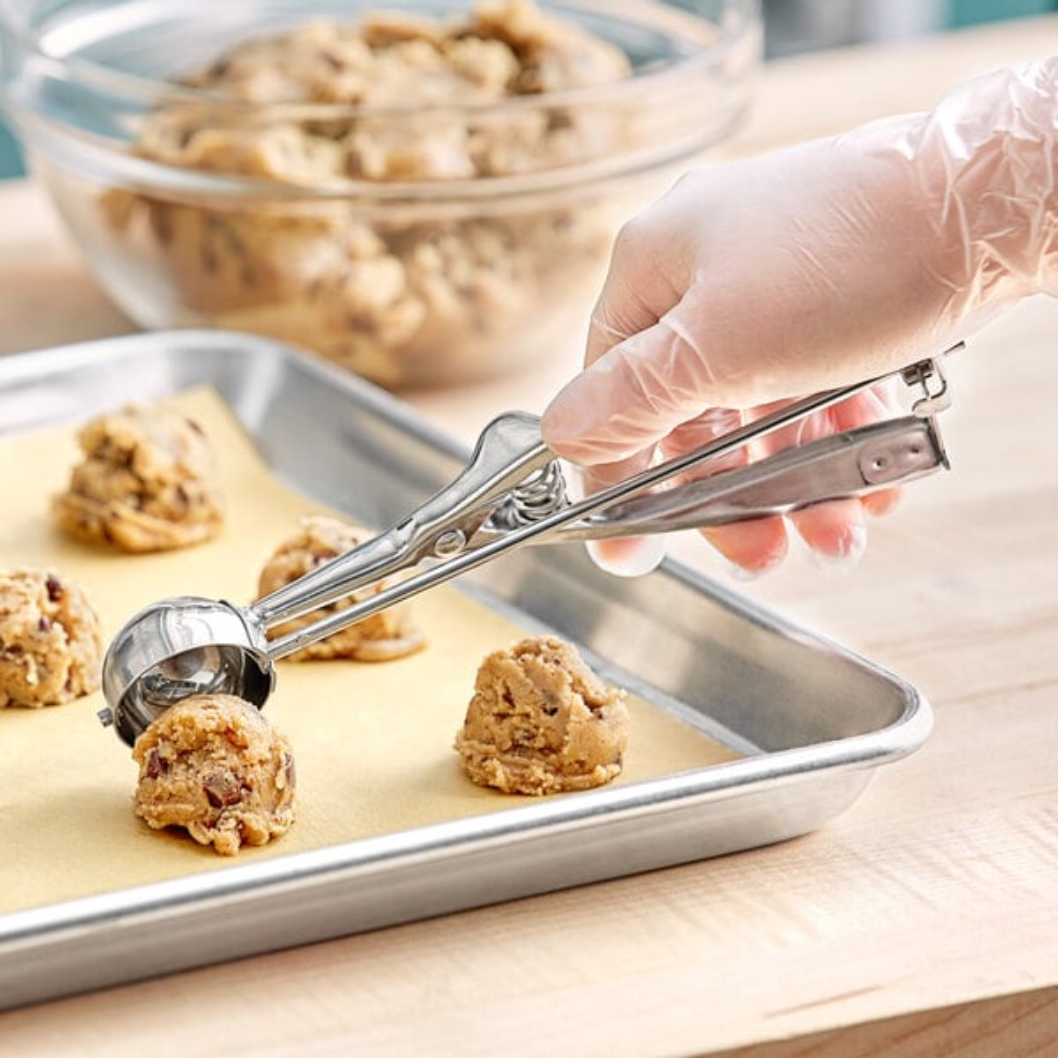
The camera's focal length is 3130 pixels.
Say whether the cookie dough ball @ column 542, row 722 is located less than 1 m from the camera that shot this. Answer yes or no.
Yes

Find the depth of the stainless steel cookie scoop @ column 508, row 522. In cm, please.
77 cm

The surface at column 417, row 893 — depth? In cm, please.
71 cm

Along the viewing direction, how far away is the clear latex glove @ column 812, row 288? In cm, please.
73 cm

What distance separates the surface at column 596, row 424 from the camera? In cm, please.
75 cm

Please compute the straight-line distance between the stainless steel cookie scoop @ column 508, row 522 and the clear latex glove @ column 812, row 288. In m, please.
0.10 m

